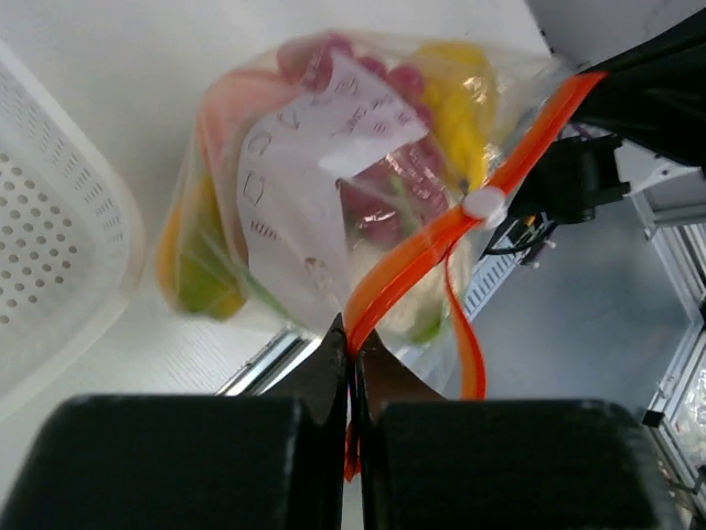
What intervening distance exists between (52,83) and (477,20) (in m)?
0.49

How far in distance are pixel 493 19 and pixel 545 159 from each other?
0.803ft

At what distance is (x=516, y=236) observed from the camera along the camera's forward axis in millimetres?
572

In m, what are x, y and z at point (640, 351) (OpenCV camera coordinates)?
(0.472, 0.138, 0.710)

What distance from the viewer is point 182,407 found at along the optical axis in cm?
3.5

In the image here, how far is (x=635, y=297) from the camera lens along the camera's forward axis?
27.98 inches

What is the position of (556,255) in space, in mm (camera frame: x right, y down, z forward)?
(285, -18, 613)

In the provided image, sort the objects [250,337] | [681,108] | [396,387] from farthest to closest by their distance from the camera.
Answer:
[250,337], [681,108], [396,387]

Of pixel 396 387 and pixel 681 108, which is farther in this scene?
pixel 681 108

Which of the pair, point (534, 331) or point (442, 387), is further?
point (534, 331)

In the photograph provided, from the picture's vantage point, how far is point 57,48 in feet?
1.10

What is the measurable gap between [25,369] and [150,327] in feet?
0.32

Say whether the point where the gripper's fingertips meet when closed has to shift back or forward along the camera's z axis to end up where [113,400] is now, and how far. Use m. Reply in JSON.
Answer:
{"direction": "back", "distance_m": 0.114}

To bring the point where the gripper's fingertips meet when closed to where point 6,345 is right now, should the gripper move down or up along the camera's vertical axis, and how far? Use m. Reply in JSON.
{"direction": "down", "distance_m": 0.038}

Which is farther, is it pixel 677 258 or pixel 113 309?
pixel 677 258

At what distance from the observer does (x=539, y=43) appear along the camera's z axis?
2.043 feet

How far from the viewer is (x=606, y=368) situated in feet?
2.17

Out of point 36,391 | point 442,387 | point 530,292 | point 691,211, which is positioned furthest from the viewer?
point 691,211

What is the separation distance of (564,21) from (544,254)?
0.36 meters

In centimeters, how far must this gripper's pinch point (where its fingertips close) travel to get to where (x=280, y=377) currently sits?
28.4

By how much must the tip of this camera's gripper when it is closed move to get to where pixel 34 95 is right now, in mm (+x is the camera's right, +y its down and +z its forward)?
(-190, -121, 105)

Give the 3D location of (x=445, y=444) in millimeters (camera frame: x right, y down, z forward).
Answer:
(7, 14, 33)

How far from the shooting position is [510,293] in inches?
22.19

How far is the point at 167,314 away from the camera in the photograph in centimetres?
36.5

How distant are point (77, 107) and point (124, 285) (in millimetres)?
169

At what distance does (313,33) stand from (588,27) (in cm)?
45.1

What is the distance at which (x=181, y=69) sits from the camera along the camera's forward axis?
1.246 ft
